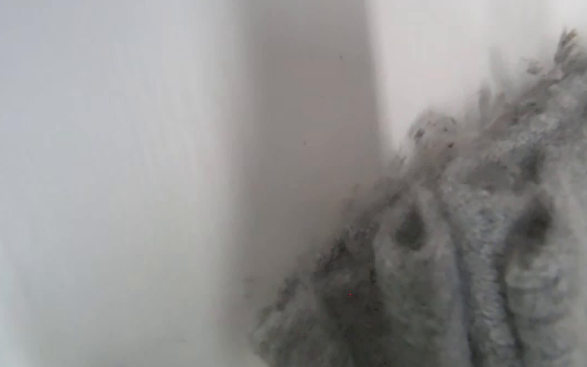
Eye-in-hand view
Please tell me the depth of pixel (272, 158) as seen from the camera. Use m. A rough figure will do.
0.11
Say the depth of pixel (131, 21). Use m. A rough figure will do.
0.09
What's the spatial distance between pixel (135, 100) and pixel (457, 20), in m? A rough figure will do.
0.10
